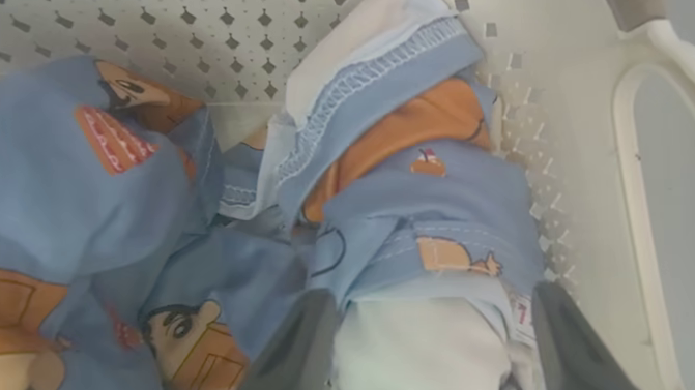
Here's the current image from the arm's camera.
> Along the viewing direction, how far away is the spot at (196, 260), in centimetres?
21.3 centimetres
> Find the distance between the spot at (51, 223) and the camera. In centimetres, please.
14.7 centimetres
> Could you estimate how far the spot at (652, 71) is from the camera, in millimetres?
124 millimetres
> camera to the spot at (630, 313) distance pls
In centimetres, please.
13.5 centimetres
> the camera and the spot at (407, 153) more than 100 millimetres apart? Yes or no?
yes
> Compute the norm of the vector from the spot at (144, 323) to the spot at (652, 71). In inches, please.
7.6 inches
